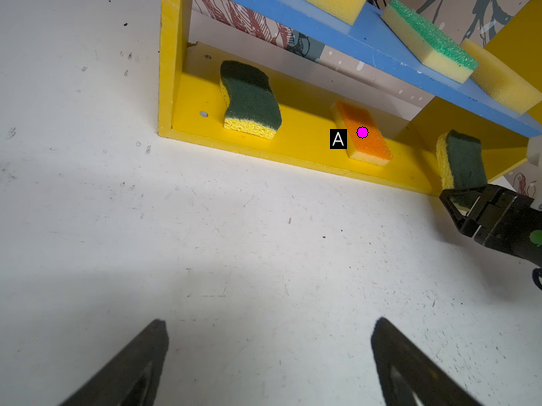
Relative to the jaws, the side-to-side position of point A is 15.0 centimeters to the right.
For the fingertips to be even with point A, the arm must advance 29.7 centimeters.
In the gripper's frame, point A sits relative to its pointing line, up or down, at 1.5 centimeters up.
